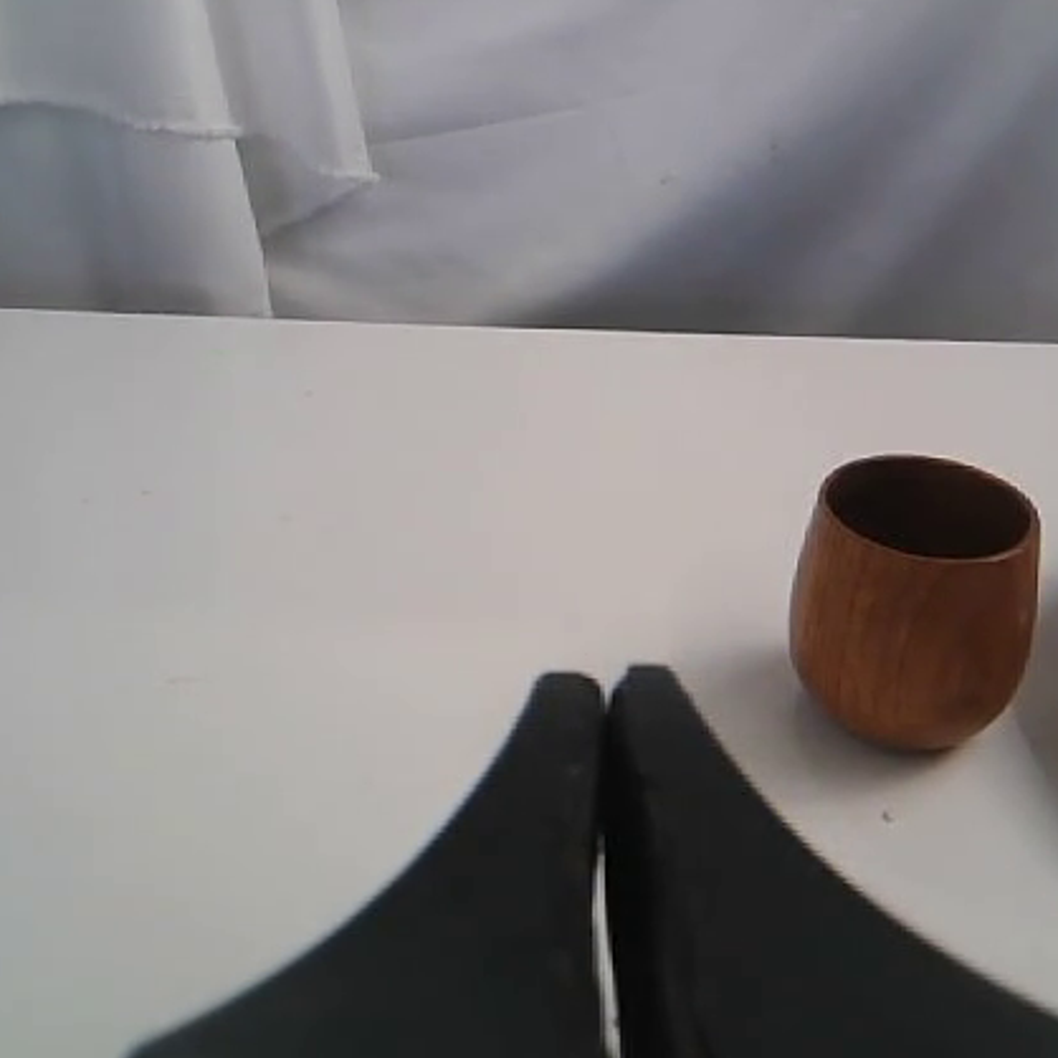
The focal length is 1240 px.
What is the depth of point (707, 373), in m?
0.654
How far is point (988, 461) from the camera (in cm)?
57.6
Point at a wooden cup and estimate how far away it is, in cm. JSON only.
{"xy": [917, 570], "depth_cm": 35.7}
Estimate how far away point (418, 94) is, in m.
0.858
